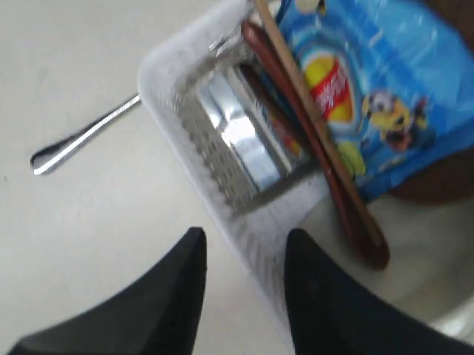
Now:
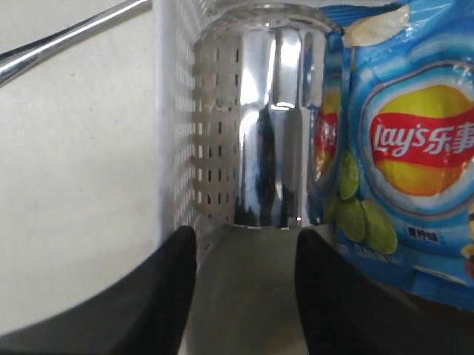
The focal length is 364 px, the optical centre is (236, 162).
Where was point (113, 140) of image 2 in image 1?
[144, 165]
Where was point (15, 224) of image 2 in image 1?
[89, 238]
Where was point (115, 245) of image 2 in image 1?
[159, 239]
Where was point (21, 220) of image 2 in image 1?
[93, 235]
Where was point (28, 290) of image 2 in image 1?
[105, 286]
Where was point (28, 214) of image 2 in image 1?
[97, 229]
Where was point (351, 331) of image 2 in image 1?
on the gripper
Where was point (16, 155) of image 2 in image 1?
[84, 190]
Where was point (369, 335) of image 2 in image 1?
on the gripper
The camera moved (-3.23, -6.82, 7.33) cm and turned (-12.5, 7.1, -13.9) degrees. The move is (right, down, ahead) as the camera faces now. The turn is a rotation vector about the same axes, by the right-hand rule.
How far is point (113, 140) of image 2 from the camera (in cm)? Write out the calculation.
Same point in image 1: (144, 165)
Lens distortion: small
Without the rotation = (144, 165) rotated by (12.5, -7.1, 13.9) degrees = (103, 54)
Disparity in y = 54 - 140 = -86 px
Pixels from centre = 54 - 162 = -108 px
Depth = (focal length × move down - pixels from centre × move ahead) / disparity = (364 × (-6.82) - (-108) × 7.33) / (-86) = (-2482.48 - (-791.64)) / (-86) = -1690.84 / (-86) = 19.7 cm
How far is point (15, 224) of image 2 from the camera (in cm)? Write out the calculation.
Same point in image 1: (89, 238)
Lens distortion: small
Without the rotation = (89, 238) rotated by (12.5, -7.1, 13.9) degrees = (31, 116)
Disparity in y = 116 - 224 = -108 px
Pixels from centre = 116 - 162 = -46 px
Depth = (focal length × move down - pixels from centre × move ahead) / disparity = (364 × (-6.82) - (-46) × 7.33) / (-108) = (-2482.48 - (-337.18)) / (-108) = -2145.3 / (-108) = 19.9 cm
